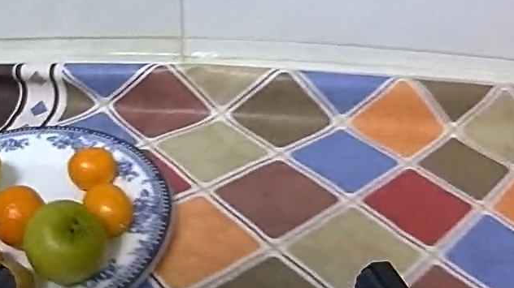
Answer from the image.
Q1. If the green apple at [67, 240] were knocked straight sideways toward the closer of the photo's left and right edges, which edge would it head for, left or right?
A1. Left.

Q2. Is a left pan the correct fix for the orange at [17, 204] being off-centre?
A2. Yes.

